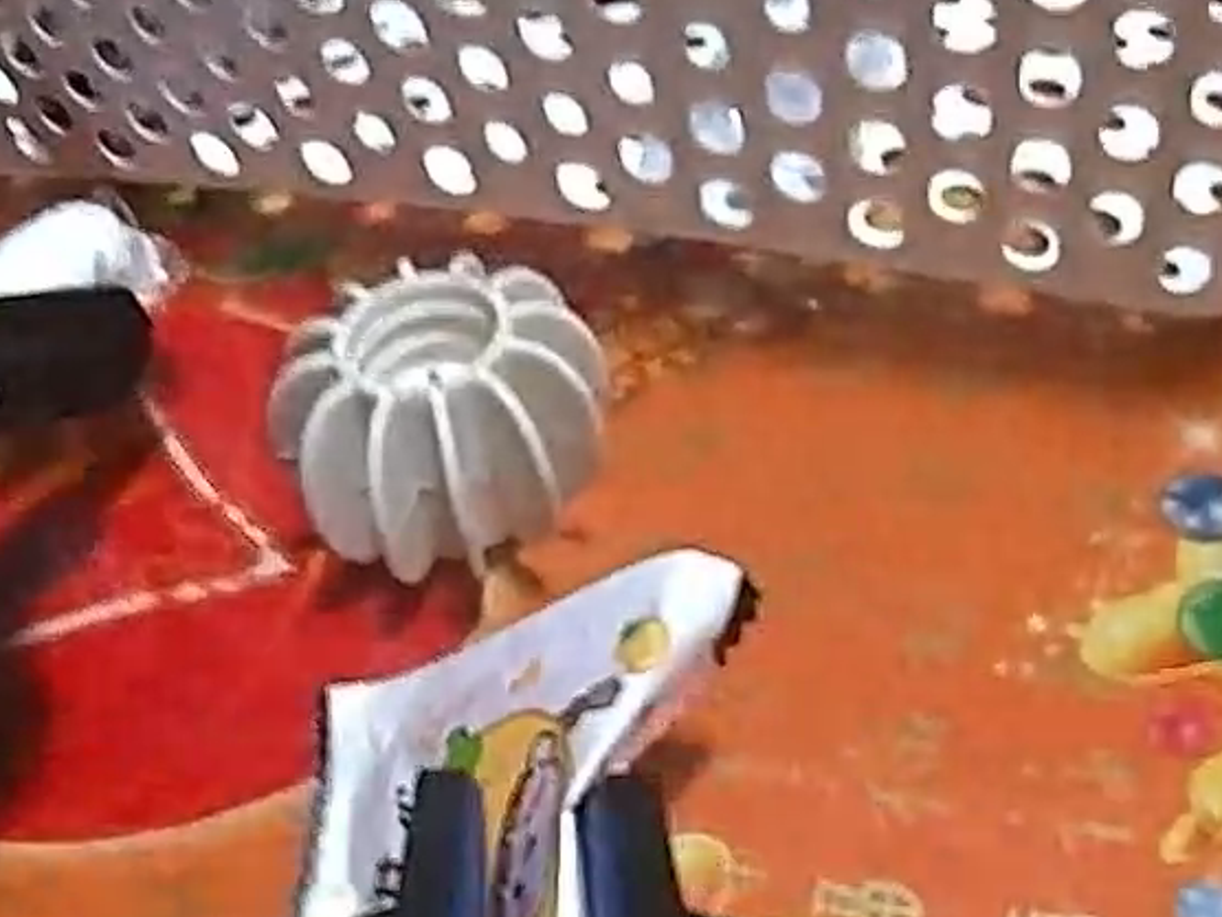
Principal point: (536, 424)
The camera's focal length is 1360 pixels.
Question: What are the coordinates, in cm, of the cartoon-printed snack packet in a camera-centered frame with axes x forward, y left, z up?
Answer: 14.7, -0.4, -2.3

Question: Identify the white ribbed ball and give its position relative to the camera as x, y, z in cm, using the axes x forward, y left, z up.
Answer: 15.8, 0.9, 0.2

